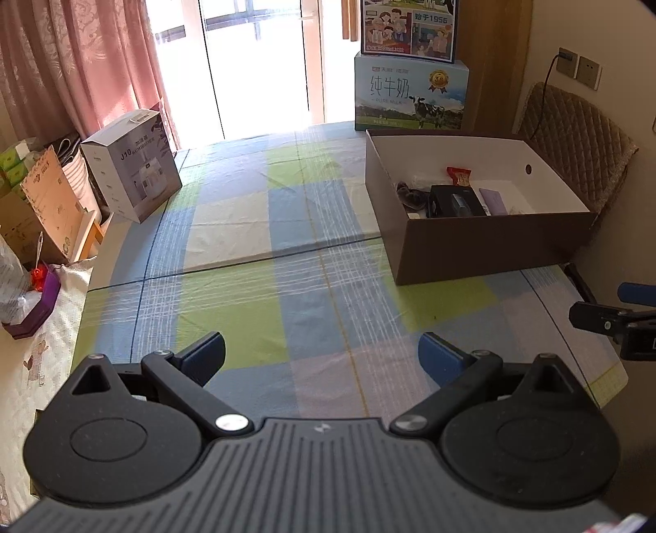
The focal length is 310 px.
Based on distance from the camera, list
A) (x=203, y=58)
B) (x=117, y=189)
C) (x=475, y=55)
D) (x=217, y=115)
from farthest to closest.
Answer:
(x=217, y=115) > (x=203, y=58) > (x=475, y=55) > (x=117, y=189)

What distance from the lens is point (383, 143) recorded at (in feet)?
1.620

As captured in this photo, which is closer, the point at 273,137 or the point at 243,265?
the point at 243,265

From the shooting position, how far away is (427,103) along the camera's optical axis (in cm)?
62.5

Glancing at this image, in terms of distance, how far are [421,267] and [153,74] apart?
1.467 meters

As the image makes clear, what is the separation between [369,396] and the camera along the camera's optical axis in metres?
0.303

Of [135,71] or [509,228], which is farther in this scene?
[135,71]

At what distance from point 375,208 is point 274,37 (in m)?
1.463

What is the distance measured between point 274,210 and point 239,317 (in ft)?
0.708

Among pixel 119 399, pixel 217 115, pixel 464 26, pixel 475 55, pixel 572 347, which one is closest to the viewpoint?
pixel 119 399

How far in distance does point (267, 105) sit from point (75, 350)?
1673 millimetres

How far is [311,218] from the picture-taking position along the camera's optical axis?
0.507 m

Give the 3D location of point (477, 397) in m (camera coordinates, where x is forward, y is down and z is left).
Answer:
(0.072, 0.039, -0.044)

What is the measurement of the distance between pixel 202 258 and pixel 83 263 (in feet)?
2.443

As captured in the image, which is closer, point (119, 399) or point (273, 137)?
point (119, 399)

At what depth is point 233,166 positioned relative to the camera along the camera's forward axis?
63.8 cm

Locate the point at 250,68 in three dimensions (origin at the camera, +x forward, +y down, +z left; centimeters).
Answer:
(144.0, -108.3, 40.3)

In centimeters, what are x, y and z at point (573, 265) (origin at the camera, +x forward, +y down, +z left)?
(43.2, 0.9, -47.5)

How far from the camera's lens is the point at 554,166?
41.0 centimetres

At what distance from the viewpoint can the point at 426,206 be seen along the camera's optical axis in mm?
495

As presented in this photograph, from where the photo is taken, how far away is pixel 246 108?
1609 millimetres

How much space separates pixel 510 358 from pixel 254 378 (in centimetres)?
31.1

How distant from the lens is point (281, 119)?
1719 mm
